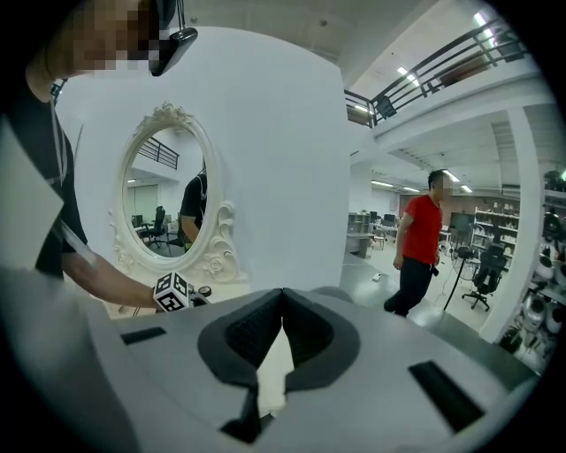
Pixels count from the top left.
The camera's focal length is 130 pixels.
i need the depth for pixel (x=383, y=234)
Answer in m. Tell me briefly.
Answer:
Pixel (x=383, y=234) lies at roughly 4.372m from the camera.
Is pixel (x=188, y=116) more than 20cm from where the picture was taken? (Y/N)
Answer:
Y
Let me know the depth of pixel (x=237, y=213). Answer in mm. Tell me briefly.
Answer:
Pixel (x=237, y=213) is at a depth of 488mm.
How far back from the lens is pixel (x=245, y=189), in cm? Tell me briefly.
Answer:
The range from the camera to pixel (x=245, y=189) is 48.2cm.
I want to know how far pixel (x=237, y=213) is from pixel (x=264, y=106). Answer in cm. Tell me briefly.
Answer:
The real-world distance between pixel (x=237, y=213) and pixel (x=264, y=106) is approximately 45.7cm.
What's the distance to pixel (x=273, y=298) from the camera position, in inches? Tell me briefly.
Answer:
Along the camera's viewing axis, pixel (x=273, y=298) is 3.7in out.
